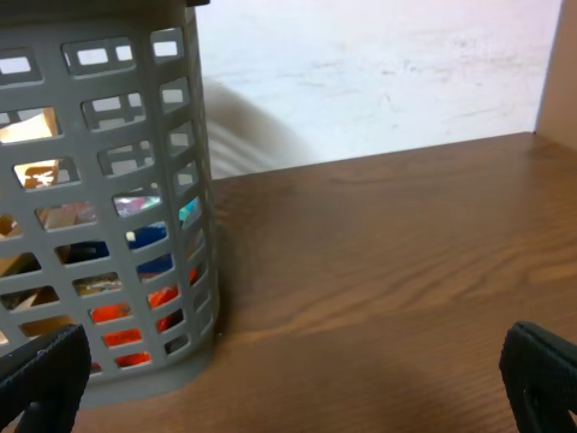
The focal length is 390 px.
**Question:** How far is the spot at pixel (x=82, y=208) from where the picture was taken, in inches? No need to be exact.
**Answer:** 8 in

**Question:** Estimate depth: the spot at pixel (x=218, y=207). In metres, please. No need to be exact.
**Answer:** 0.54 m

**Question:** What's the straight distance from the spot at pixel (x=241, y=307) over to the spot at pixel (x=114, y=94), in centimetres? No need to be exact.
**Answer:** 24 cm

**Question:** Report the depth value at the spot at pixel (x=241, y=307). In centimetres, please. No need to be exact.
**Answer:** 36 cm

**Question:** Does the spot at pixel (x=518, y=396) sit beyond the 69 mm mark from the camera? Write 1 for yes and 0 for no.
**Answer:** 1

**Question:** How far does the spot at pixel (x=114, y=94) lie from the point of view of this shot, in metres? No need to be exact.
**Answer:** 0.17 m

